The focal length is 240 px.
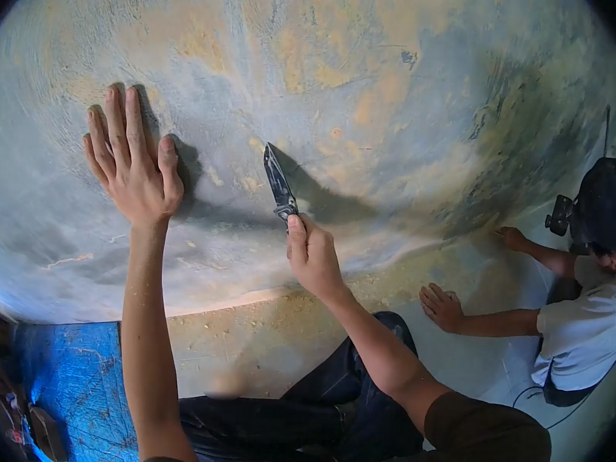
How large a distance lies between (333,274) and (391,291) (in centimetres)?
44.5

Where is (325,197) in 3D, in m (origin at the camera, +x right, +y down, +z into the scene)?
(0.027, -0.051, 0.357)

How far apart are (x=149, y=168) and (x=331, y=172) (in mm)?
225

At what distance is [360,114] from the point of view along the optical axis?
0.790 feet

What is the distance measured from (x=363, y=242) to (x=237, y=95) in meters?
0.419

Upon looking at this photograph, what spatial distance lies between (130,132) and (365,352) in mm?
422

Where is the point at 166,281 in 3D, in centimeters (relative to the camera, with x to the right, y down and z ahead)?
(-31.3, 11.2, 45.0)

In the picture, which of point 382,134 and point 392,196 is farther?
point 392,196

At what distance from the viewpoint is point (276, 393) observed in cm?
52.8

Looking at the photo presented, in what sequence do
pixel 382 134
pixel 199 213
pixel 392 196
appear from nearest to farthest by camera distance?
pixel 382 134 < pixel 199 213 < pixel 392 196

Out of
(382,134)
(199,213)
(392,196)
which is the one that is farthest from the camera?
(392,196)

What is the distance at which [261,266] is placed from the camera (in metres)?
0.493

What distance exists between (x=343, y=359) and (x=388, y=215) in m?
0.333

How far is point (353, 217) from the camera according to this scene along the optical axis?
0.424 m

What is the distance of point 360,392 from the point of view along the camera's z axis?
43.5cm

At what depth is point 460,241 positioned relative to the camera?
71.4 centimetres

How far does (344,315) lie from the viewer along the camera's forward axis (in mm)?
314

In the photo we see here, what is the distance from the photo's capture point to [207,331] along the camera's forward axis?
0.627m

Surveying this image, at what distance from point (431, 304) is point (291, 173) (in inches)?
23.74

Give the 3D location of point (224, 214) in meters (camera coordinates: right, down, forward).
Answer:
(-0.121, -0.024, 0.328)

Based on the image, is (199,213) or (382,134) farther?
(199,213)

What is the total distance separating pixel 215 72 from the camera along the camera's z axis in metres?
0.163
